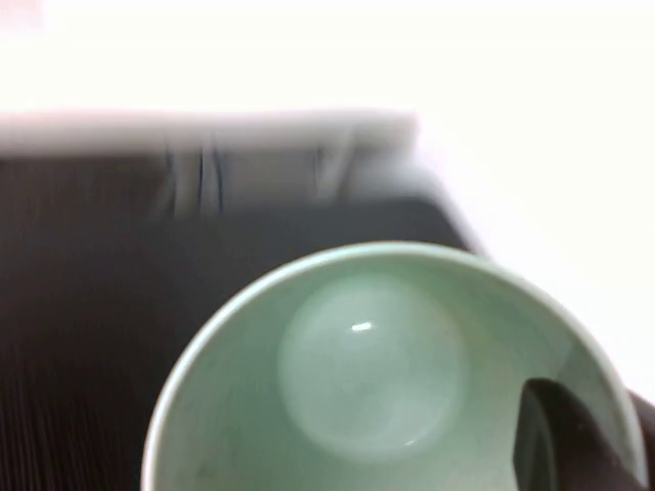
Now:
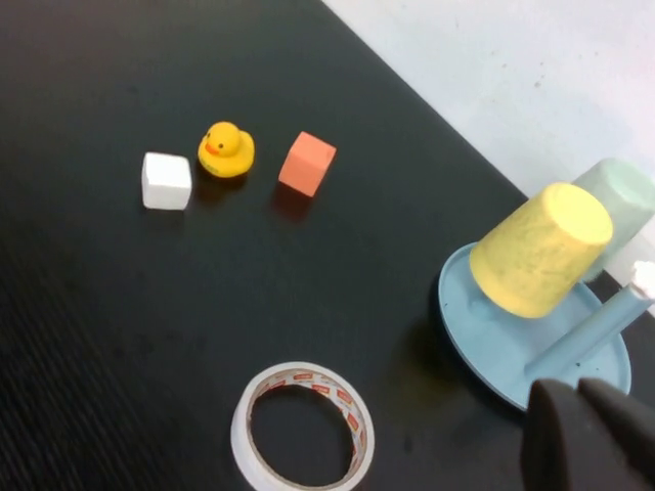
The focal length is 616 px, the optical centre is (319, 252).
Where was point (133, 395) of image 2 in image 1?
out of view
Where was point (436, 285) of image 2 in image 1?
out of view
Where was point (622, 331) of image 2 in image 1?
out of view
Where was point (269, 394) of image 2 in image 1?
out of view
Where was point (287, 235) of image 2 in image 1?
out of view
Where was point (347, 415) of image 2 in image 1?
out of view
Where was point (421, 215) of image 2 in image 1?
out of view
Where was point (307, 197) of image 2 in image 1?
out of view
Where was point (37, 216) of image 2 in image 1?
out of view
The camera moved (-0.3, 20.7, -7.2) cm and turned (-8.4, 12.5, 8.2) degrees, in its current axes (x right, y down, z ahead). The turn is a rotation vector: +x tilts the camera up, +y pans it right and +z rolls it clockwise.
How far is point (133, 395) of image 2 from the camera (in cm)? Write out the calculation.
In image 1: out of view, so can't triangulate
Estimated depth ~ 36.9 cm
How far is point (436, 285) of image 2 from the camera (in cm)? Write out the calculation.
In image 1: out of view, so can't triangulate
Estimated depth ~ 51.5 cm
